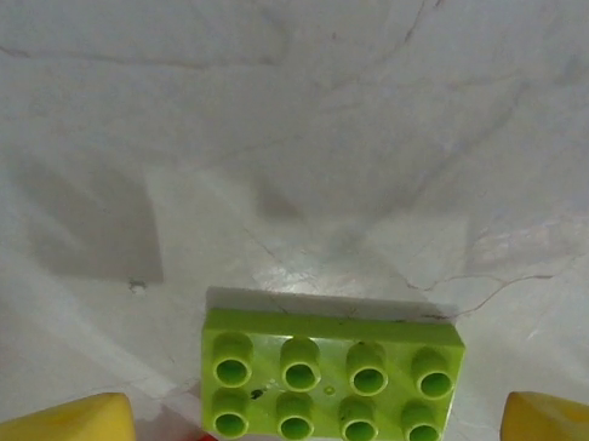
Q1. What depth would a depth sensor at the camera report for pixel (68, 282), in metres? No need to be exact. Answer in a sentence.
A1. The distance between the camera and pixel (68, 282) comes out to 0.12 m.

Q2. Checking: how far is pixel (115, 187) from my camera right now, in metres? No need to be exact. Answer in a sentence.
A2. The distance between the camera and pixel (115, 187) comes out to 0.11 m.

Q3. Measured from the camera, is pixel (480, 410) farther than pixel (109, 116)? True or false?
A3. true

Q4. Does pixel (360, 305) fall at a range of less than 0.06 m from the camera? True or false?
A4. false

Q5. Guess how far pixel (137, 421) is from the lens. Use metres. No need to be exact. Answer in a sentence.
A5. The estimated depth of pixel (137, 421) from the camera is 0.13 m.

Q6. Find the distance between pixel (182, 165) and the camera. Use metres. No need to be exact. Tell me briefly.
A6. Pixel (182, 165) sits 0.11 m from the camera.

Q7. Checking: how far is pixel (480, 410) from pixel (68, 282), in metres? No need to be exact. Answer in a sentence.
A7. The direct distance between pixel (480, 410) and pixel (68, 282) works out to 0.12 m.

